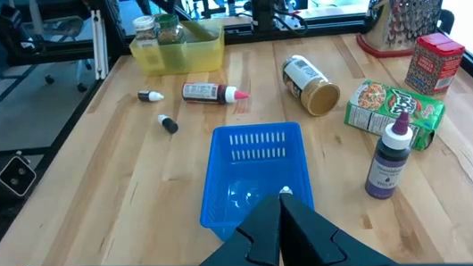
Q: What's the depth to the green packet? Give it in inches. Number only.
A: 16.7
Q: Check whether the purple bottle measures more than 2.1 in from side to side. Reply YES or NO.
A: NO
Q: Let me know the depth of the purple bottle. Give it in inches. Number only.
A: 11.7
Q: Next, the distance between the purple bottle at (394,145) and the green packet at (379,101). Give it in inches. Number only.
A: 5.9
